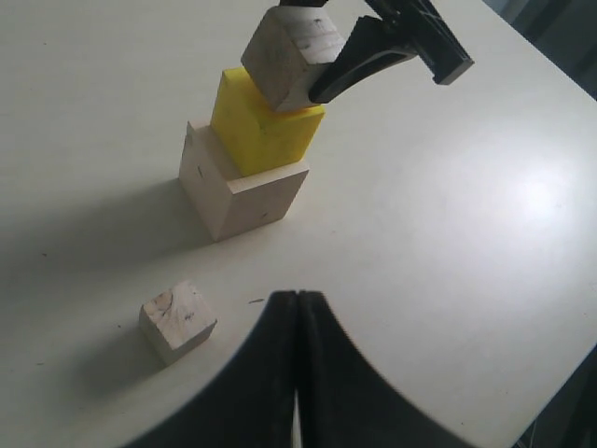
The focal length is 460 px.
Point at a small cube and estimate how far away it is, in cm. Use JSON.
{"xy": [177, 321], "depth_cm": 32.8}
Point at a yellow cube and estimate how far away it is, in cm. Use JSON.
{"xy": [262, 139], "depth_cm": 33.6}
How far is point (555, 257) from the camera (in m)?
0.55
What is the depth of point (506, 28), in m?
0.88
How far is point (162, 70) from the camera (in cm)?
52.4
